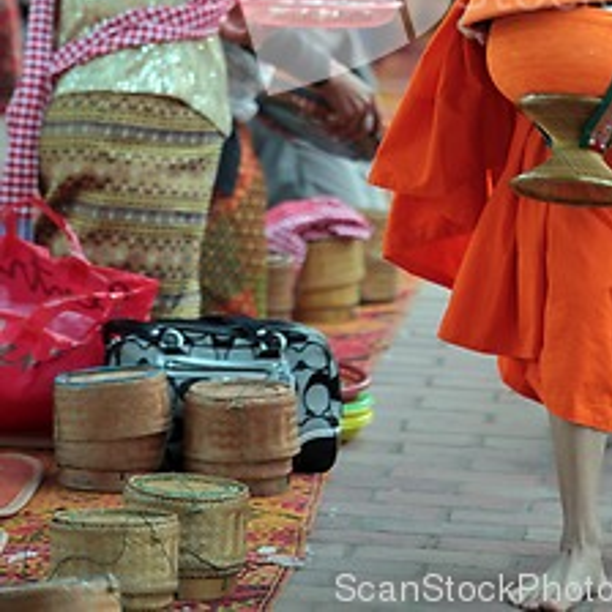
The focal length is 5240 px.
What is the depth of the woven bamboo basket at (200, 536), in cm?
838.2
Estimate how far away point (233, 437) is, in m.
9.239
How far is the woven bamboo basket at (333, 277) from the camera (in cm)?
1161.0
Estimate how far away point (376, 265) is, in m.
12.088
